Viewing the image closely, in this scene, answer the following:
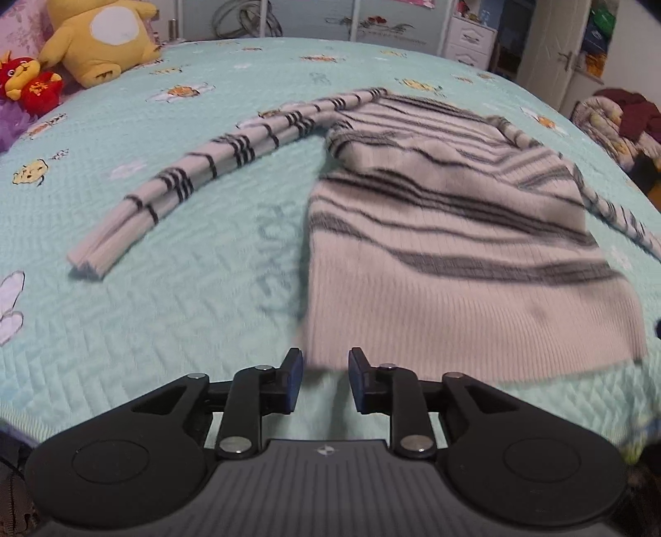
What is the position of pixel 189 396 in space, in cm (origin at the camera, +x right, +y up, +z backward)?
(-4.0, -3.3, -7.9)

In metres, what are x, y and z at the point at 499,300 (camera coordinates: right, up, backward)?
(0.129, -0.014, -0.203)

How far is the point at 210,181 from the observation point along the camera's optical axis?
289 mm

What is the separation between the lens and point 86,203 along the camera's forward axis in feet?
0.844

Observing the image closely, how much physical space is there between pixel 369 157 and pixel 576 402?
10.80 inches

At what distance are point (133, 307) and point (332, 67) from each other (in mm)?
769

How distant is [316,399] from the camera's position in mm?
161

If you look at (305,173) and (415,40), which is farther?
(415,40)

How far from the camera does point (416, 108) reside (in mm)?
454

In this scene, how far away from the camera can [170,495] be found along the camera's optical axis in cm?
4.0

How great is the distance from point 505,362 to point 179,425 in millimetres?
193

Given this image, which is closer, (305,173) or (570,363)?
(570,363)

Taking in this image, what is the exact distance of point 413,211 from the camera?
0.846 ft

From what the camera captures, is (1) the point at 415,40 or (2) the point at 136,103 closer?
(2) the point at 136,103

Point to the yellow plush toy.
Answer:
[103, 36]

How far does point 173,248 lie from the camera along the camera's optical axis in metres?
0.225

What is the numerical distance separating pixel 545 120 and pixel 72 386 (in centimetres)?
119.7

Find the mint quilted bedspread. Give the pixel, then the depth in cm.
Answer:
[144,314], 18.3 cm

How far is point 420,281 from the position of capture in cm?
20.3

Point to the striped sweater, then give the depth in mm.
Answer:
(454, 231), 247 mm
